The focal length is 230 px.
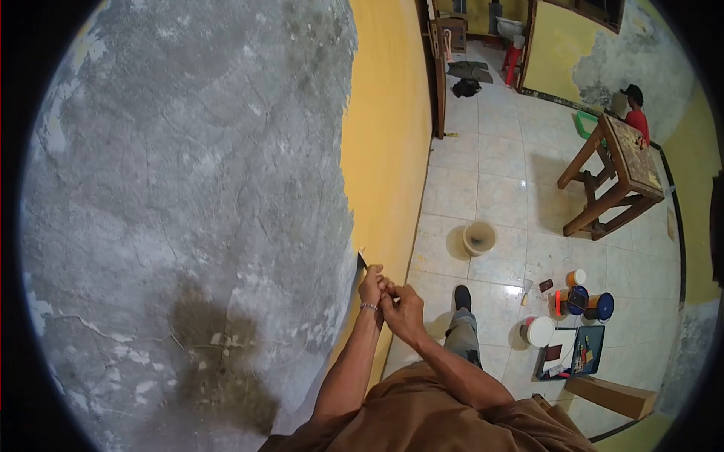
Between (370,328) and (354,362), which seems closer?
(354,362)

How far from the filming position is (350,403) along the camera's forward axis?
336mm

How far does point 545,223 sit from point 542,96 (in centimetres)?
160.5

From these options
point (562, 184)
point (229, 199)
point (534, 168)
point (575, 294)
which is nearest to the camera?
point (229, 199)

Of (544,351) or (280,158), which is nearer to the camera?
(280,158)

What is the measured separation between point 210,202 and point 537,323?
146.2 centimetres

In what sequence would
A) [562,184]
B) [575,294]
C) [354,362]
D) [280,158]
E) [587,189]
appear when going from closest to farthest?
[280,158], [354,362], [575,294], [587,189], [562,184]

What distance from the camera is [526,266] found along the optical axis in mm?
1320

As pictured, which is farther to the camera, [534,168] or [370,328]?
[534,168]

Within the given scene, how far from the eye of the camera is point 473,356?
0.576 metres

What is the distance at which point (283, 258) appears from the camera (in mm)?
289

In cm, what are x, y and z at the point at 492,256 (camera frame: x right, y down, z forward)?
(77.9, 19.4, 138.9)

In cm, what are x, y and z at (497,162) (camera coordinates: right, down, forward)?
(97.0, -52.0, 160.4)

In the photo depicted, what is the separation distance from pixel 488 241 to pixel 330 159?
4.004 feet

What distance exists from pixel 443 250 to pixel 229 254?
56.34 inches

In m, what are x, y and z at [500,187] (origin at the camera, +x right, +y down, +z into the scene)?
(0.948, -0.305, 1.558)

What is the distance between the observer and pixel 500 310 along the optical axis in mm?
1275

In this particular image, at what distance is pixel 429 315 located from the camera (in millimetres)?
1365

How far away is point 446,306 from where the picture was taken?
135.9 cm

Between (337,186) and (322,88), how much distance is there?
0.576ft

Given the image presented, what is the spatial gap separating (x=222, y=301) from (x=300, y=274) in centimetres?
14.7

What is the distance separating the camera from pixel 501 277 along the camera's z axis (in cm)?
134.5

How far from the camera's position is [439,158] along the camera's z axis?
1.757 metres
